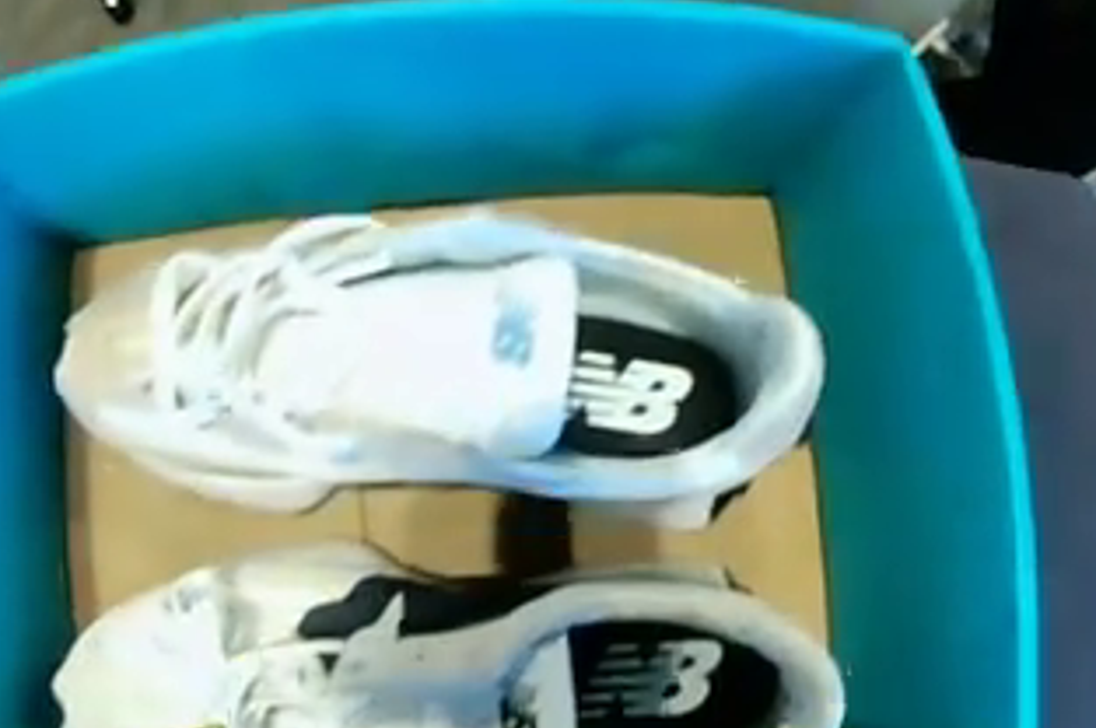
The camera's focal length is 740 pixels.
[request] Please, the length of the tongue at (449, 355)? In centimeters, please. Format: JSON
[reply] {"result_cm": 9.0}
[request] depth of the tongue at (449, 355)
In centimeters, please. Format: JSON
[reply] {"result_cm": 20.9}
